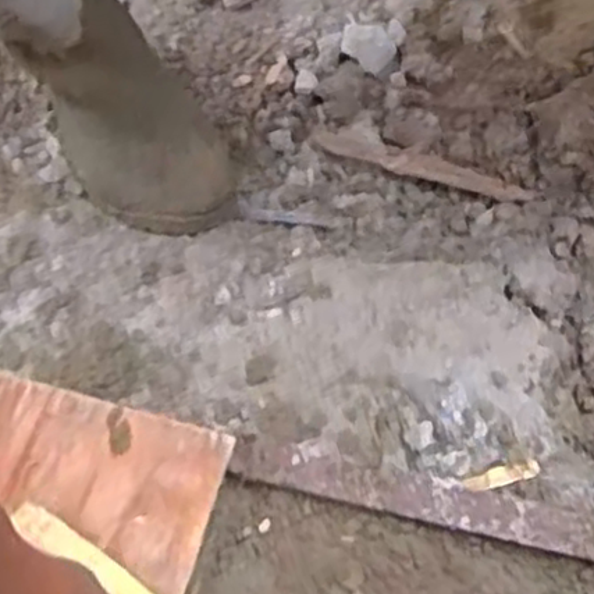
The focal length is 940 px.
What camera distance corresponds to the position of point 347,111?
84.1 cm

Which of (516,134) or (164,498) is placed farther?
(516,134)

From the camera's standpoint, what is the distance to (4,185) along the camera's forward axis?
830 mm

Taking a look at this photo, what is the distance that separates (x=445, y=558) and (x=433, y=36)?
476 mm

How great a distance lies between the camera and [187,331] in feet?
2.384

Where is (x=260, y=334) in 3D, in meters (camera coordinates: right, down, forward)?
(-0.024, 0.027, 0.716)

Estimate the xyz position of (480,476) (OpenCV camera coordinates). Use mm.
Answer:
(136, 132, 690)

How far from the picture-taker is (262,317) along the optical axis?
2.366 feet

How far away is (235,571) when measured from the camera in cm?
64.7

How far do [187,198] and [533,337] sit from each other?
295 mm

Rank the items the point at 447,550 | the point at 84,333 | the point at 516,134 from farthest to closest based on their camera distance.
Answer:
the point at 516,134 → the point at 84,333 → the point at 447,550

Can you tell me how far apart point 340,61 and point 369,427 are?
0.346 meters

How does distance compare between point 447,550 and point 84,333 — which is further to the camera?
point 84,333

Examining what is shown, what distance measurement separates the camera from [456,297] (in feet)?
2.349

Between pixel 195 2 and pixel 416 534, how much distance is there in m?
0.544

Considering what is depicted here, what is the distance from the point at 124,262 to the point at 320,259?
0.153 m

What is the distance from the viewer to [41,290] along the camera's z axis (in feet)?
2.503

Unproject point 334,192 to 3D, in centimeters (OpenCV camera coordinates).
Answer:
(3.3, -9.1, 81.6)

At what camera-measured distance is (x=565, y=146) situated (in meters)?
0.769

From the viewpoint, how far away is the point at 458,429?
699 mm

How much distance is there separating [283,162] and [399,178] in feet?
0.344

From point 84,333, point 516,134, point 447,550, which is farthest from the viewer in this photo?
point 516,134
